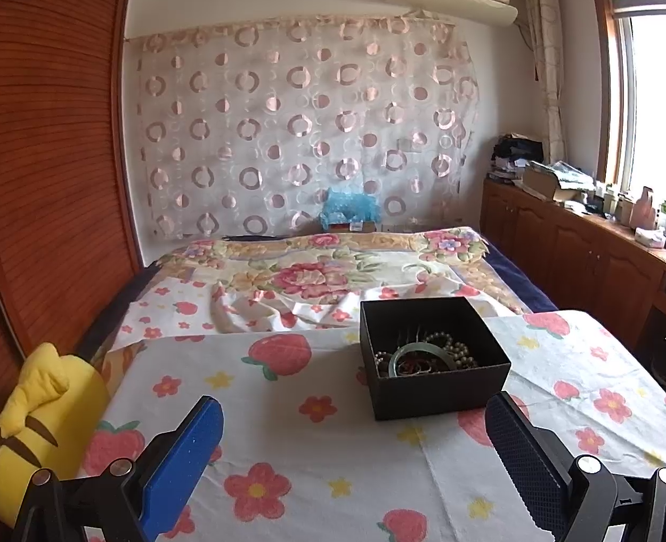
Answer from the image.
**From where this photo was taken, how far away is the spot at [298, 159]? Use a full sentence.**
In camera coordinates, the spot at [298, 159] has a depth of 201.0 cm.

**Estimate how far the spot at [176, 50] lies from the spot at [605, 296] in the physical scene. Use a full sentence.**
Measured in 3D, the distance from the spot at [605, 296] to the spot at [176, 50] is 277.7 cm.

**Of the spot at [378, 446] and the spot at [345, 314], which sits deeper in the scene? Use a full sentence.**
Measured from the camera, the farther of the spot at [378, 446] and the spot at [345, 314] is the spot at [345, 314].

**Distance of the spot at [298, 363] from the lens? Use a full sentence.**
Seen from the camera, the spot at [298, 363] lies at a depth of 35.8 cm.

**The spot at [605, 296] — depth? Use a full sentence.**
From the lens, the spot at [605, 296] is about 110.3 cm away.

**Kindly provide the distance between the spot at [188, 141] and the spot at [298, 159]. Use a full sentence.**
Measured point to point, the spot at [188, 141] and the spot at [298, 159] are 73.9 cm apart.

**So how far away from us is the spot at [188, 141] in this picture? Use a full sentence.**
Measured from the camera, the spot at [188, 141] is 186.8 cm away.

